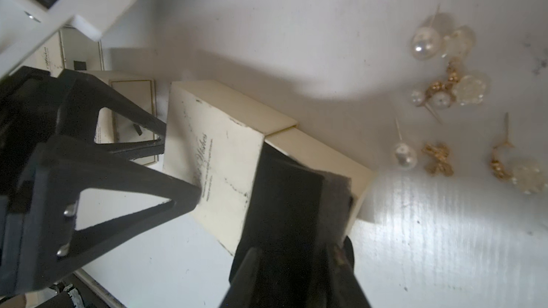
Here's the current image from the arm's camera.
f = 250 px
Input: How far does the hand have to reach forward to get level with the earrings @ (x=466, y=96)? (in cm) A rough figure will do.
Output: around 4cm
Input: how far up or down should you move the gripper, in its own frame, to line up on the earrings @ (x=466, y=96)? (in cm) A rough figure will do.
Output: up by 5cm
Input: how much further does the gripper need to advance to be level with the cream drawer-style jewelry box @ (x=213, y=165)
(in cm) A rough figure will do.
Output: around 6cm
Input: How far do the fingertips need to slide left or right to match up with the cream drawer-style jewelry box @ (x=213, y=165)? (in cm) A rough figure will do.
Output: left by 4cm
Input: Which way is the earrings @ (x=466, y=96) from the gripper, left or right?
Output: right
